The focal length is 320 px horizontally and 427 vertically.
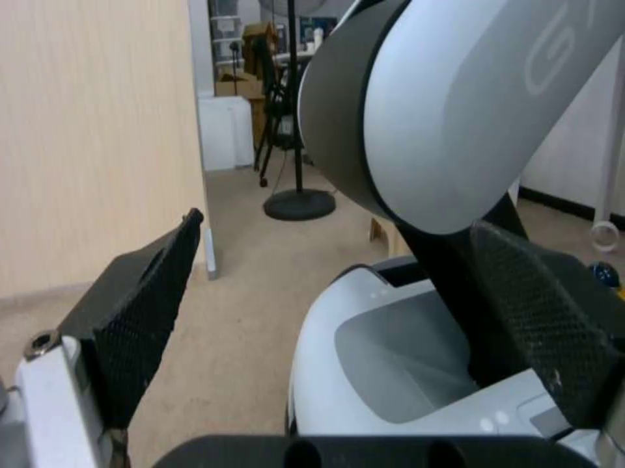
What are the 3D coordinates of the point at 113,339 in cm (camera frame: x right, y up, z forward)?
(-4.7, -1.9, 7.2)

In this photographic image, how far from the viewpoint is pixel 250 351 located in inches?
31.50

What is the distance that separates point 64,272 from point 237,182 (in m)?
1.341

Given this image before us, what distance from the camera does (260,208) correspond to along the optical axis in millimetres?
1775

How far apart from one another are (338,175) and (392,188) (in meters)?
0.087

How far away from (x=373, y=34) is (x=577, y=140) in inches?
65.13

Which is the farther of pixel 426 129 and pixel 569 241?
pixel 569 241

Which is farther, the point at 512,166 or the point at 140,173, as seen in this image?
the point at 140,173

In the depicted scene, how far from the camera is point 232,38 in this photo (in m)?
3.740

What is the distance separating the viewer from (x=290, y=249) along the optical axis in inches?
52.13

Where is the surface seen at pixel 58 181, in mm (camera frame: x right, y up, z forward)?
(-837, 127, 1019)

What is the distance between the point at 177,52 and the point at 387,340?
3.259ft

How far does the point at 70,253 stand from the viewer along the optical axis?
42.19 inches

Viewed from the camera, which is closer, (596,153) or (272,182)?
(596,153)

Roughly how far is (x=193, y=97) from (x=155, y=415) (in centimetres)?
78.1

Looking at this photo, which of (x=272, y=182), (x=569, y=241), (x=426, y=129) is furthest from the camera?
(x=272, y=182)

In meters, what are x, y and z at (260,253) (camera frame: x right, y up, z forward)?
(-0.219, -0.064, 1.294)

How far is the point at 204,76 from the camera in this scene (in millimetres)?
3393

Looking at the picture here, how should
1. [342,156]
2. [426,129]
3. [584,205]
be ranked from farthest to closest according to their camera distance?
[584,205] → [342,156] → [426,129]

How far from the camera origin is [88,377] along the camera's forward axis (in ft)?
0.232

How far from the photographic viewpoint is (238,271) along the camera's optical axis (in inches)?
45.99

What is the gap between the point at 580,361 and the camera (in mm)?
75

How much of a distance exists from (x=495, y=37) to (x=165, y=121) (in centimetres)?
110.5
